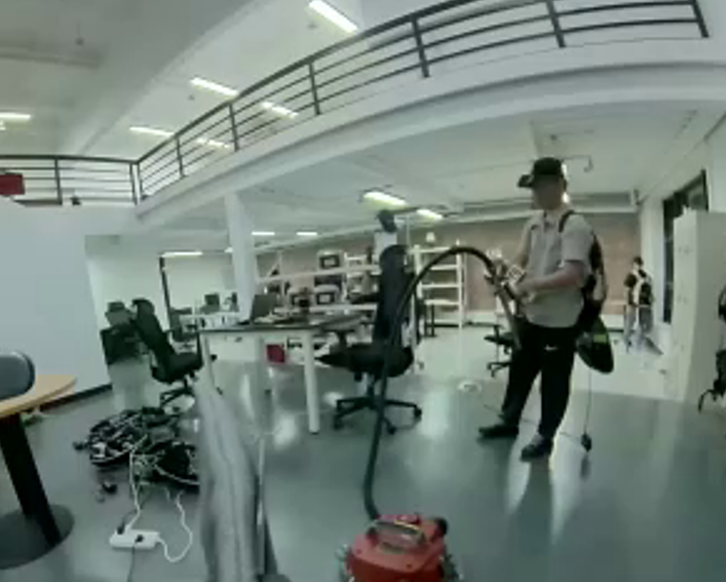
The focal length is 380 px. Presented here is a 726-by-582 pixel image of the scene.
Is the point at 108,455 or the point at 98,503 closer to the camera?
the point at 98,503

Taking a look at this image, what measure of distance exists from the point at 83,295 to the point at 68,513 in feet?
11.404

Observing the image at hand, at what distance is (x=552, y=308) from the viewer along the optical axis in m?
2.172

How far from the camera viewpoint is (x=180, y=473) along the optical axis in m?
1.728

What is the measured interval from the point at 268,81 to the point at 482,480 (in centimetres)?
502.5

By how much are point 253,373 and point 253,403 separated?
4.097 ft

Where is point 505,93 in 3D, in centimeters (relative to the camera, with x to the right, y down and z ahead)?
(130.6, -176.0, 341.5)

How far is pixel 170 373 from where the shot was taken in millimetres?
3069

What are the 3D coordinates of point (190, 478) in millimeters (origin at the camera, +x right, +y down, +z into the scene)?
(-907, 1006, 1714)

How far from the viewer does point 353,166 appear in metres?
4.782

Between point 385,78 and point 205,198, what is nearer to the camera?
point 385,78

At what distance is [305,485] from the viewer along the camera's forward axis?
5.918ft

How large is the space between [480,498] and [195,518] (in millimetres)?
1406

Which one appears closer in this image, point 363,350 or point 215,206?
point 363,350

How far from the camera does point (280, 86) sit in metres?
4.916

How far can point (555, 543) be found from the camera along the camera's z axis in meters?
1.327

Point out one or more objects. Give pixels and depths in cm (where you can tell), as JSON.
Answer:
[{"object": "vacuum cleaner", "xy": [402, 558], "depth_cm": 72.9}, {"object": "dust bag", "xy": [238, 578]}]

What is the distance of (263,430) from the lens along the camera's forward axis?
2.583 meters
